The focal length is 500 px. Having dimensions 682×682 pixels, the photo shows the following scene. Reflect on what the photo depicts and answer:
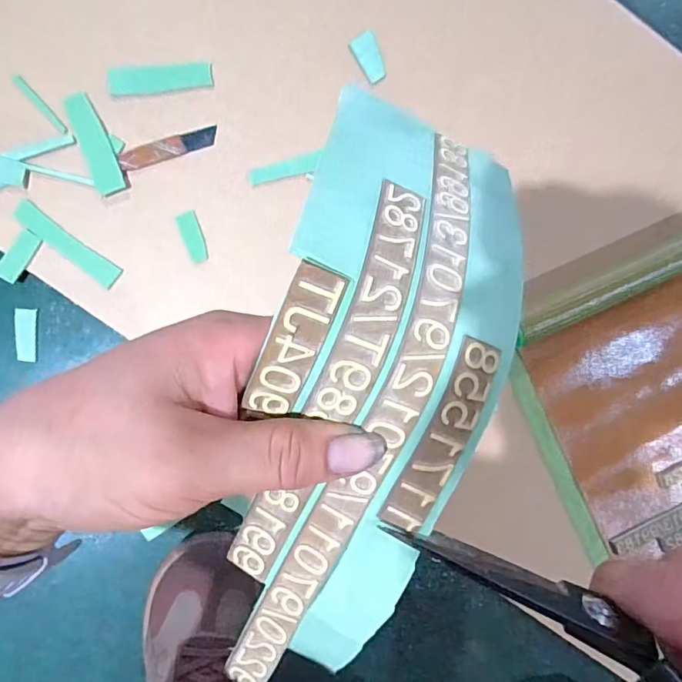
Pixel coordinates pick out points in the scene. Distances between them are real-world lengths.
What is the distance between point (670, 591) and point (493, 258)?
121 millimetres

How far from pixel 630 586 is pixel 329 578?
0.100m

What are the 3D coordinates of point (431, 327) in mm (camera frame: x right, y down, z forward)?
(28, -4, 156)

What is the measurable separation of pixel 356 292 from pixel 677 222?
1.591 feet

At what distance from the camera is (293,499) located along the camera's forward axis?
0.171 meters

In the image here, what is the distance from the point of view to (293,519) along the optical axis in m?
0.172

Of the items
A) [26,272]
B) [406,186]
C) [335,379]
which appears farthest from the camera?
[26,272]

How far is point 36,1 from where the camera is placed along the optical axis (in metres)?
0.446

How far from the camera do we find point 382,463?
0.162m

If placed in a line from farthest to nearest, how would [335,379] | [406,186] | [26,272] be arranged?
[26,272], [406,186], [335,379]

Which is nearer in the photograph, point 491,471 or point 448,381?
point 448,381

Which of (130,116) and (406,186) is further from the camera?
(130,116)

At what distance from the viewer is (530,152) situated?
487 millimetres

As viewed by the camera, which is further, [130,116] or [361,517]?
[130,116]

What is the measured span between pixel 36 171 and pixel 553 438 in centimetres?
54.7

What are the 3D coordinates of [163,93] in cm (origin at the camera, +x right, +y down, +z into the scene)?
(-16.4, -22.8, 46.0)

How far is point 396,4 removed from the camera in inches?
18.69

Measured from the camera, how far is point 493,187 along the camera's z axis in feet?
0.652

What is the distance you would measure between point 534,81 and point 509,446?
35.6cm

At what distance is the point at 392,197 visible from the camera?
167 mm

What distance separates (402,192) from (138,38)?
41.5cm

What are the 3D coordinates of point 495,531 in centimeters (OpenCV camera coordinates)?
(14.7, 18.2, 47.7)

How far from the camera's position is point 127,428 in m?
0.133
